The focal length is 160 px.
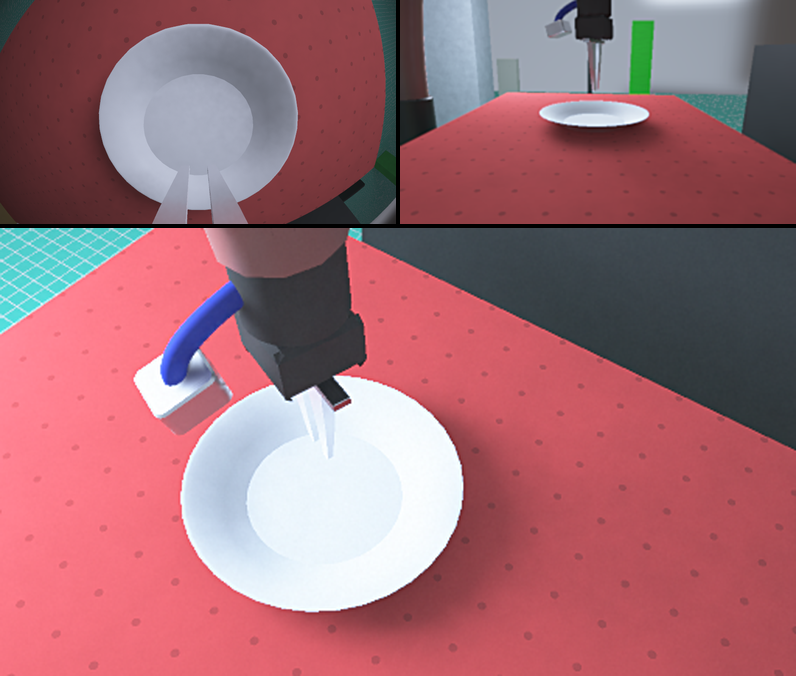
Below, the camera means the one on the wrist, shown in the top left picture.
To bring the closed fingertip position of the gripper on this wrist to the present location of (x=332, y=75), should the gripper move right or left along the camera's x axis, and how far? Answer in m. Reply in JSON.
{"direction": "right", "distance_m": 0.170}

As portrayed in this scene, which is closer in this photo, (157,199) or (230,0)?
(230,0)

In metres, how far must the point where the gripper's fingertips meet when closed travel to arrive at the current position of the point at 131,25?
0.149

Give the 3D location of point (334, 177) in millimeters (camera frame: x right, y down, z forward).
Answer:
(246, 118, 207)

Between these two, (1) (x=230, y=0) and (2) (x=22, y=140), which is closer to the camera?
(1) (x=230, y=0)

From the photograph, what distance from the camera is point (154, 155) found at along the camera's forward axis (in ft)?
0.599

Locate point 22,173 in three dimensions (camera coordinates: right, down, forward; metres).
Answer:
(-0.444, 0.157, 0.222)

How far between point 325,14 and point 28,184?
68.3cm

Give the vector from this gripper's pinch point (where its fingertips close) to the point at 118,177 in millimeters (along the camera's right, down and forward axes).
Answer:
(-111, 51, 84)

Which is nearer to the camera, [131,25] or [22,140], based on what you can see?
[131,25]

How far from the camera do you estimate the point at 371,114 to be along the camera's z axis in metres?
0.171

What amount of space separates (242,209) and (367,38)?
0.335 m

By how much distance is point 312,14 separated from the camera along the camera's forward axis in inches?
5.28

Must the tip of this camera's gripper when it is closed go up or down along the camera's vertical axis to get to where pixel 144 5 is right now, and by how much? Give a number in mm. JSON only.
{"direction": "up", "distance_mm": 149}

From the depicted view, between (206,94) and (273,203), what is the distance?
8.17 inches

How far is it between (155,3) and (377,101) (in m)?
0.369

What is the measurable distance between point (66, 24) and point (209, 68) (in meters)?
0.189

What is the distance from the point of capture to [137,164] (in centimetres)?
17.6

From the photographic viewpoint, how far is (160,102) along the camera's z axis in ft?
0.536

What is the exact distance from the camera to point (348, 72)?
153mm

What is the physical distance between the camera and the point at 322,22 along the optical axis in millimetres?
136

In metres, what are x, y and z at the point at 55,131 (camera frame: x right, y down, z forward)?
(-0.215, 0.030, 0.181)

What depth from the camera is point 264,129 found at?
16.7cm

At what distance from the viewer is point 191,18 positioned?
142mm
